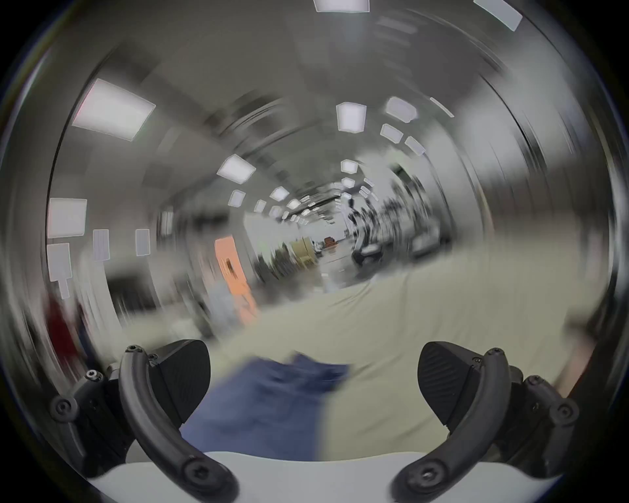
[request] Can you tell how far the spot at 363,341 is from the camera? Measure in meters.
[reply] 0.561
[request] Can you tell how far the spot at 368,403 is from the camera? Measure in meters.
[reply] 0.294
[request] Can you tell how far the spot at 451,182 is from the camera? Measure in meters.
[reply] 2.751
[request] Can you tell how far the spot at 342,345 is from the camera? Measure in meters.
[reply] 0.568
